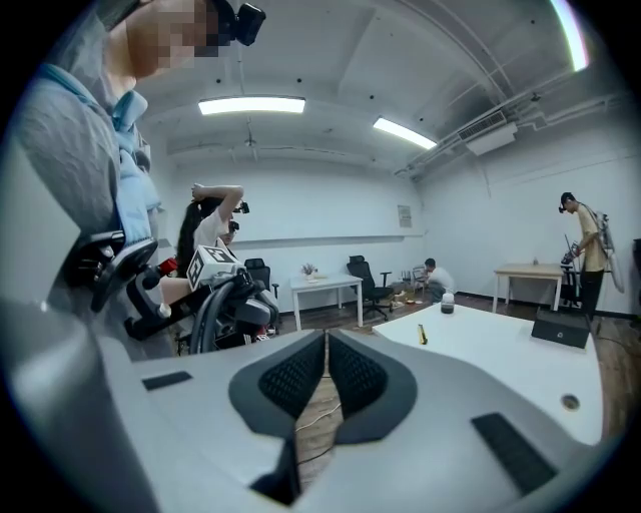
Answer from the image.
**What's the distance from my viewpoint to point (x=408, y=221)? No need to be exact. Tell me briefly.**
Point (x=408, y=221) is at a depth of 340 centimetres.

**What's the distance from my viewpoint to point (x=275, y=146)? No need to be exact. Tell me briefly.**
Point (x=275, y=146) is at a depth of 209 centimetres.

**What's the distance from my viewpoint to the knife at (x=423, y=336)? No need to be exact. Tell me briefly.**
The knife at (x=423, y=336) is at a depth of 52 centimetres.

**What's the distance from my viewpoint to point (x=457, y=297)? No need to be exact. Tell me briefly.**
Point (x=457, y=297) is at a depth of 258 centimetres.

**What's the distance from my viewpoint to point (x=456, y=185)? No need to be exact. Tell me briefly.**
Point (x=456, y=185) is at a depth of 252 centimetres.

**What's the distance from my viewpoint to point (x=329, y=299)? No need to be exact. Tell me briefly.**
Point (x=329, y=299) is at a depth of 293 centimetres.

